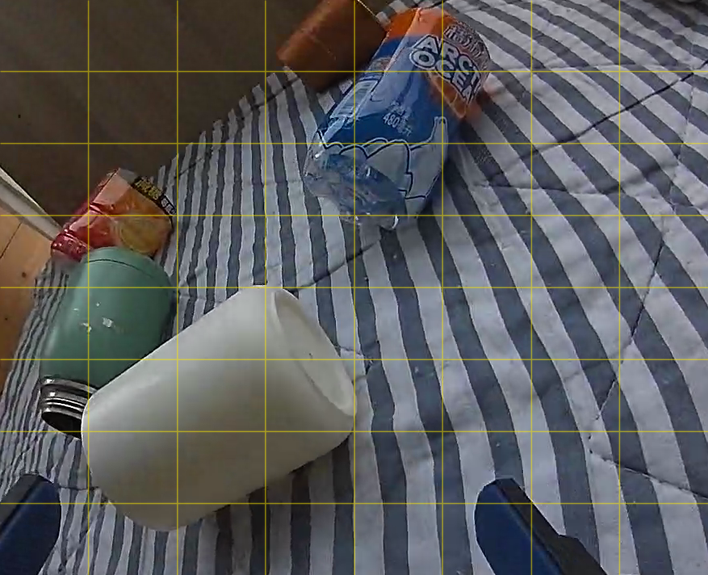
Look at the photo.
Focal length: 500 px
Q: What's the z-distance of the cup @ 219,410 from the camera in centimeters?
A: 16.5
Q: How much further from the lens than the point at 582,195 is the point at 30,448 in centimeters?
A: 15.5
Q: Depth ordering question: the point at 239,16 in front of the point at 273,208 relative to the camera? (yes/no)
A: No
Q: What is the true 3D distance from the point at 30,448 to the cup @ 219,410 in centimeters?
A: 32.5
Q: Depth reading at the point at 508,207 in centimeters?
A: 22.6
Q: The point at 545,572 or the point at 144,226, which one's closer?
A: point at 545,572
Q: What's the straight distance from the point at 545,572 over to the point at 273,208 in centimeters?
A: 30.9
